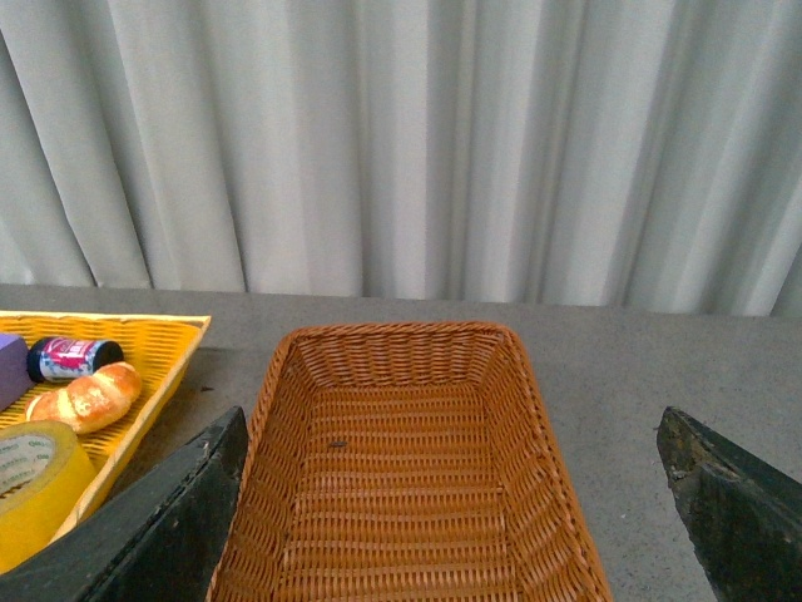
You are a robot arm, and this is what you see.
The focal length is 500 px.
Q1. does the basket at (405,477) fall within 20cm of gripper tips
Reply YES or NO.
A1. NO

